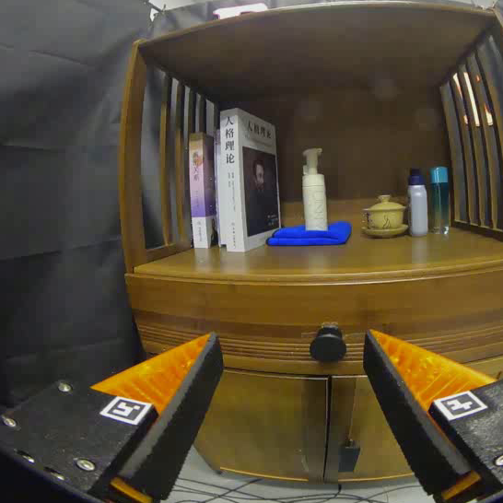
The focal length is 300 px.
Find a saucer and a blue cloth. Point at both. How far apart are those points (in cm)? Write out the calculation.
Saucer: at (400, 230), depth ≈ 48.9 cm
Blue cloth: at (289, 235), depth ≈ 51.0 cm
Difference across the image ≈ 18.9 cm
Depth difference = 51.0 - 48.9 = 2.1 cm
Total distance = √(difference across the image² + depth difference²) = √(18.9² + 2.1²) = 19.0 cm
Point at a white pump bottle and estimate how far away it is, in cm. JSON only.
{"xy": [313, 180], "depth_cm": 53.6}
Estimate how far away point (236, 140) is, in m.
0.45
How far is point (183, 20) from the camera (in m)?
1.15
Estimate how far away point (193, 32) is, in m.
0.34
